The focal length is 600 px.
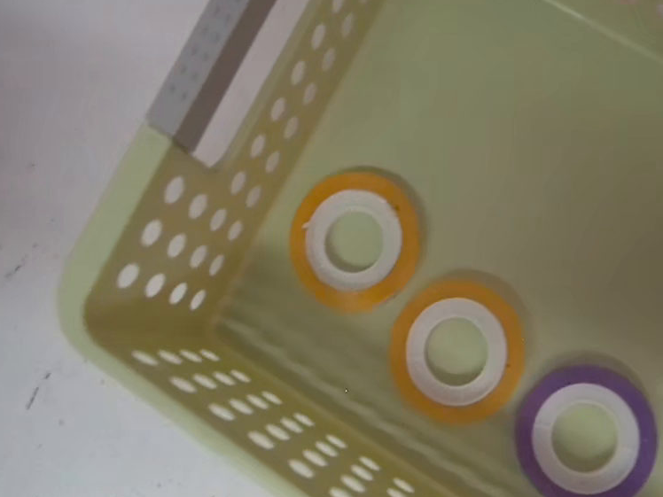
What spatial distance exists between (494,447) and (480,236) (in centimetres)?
8.2

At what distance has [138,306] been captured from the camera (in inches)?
8.39

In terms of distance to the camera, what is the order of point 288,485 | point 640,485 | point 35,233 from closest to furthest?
point 288,485 → point 640,485 → point 35,233

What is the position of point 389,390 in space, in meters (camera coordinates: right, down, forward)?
(0.025, 0.055, 0.241)

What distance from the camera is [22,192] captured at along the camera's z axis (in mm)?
292

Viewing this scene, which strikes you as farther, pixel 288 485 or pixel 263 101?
pixel 263 101

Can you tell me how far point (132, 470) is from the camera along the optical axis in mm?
258

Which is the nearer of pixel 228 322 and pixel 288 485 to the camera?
pixel 288 485

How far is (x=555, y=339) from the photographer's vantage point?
23.4cm

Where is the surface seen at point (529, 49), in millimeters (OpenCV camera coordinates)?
(86, -78, 259)

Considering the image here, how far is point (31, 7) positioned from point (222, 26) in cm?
15.3

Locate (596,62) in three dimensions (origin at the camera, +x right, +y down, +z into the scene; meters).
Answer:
(0.113, -0.073, 0.253)

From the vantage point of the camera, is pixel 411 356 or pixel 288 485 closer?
pixel 288 485

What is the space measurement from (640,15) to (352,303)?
0.16 m

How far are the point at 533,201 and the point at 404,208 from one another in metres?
0.05

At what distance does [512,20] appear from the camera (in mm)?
263

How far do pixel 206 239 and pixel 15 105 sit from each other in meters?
0.13

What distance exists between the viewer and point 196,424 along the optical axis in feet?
0.56

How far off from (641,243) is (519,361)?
68 mm

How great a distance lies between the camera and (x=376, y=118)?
0.27m

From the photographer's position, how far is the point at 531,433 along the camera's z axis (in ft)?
0.73

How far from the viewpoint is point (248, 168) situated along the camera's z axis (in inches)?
9.39

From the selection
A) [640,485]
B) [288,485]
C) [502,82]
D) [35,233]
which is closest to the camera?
[288,485]
